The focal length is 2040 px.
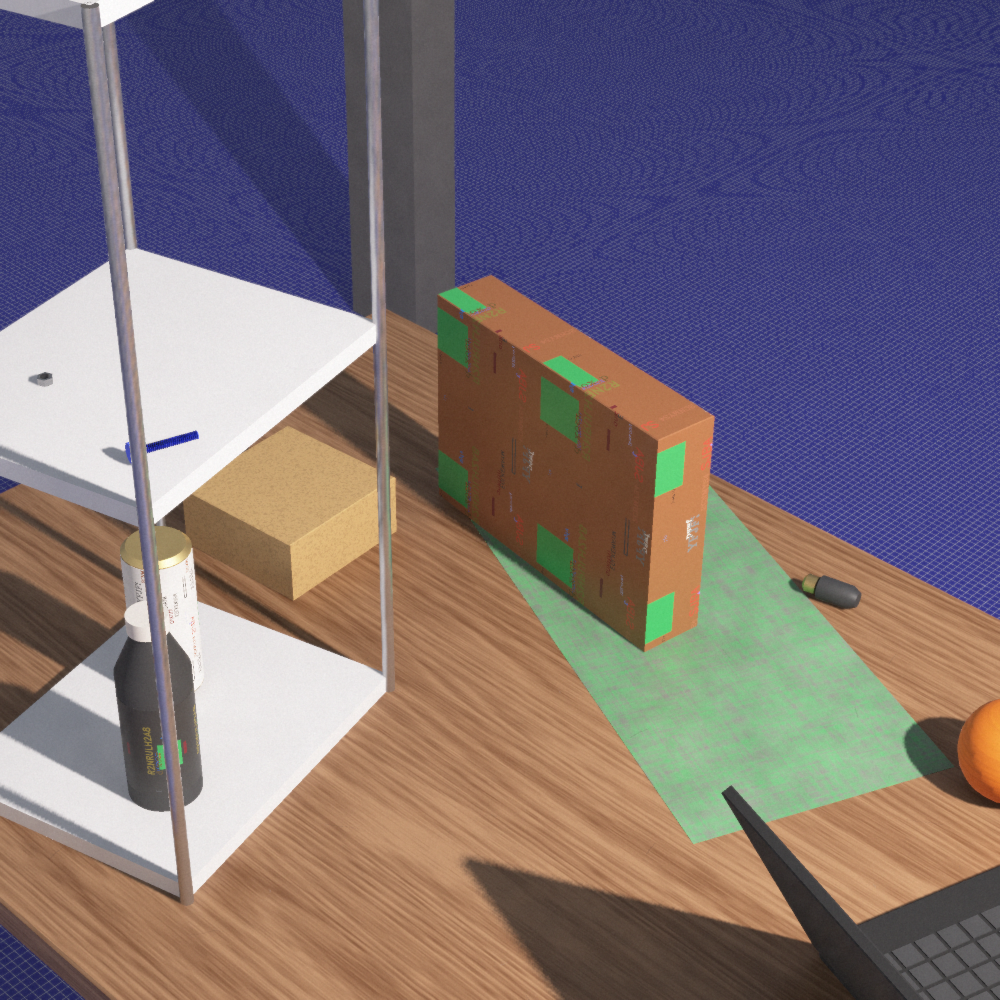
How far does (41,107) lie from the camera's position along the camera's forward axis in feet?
14.104

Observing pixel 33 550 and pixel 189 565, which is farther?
pixel 33 550

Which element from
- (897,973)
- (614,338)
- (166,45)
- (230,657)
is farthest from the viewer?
(166,45)

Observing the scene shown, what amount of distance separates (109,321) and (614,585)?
47.3 centimetres

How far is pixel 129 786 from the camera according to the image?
1.480 m

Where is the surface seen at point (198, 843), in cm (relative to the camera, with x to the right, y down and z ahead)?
(-21.4, 24.4, 145.0)

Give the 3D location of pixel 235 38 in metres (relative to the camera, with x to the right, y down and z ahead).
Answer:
(-0.597, -1.042, 4.616)

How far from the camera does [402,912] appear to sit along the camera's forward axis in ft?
4.651

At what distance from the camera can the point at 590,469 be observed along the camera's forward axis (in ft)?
5.321

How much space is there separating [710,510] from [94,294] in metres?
0.620

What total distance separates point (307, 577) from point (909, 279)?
2261 mm

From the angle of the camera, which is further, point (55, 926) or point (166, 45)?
point (166, 45)

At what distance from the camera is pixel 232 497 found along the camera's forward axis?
67.95 inches

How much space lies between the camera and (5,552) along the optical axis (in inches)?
69.12

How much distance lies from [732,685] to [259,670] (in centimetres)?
37.4

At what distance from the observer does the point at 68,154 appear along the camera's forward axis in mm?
4115

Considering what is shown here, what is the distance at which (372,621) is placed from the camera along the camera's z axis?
1683mm
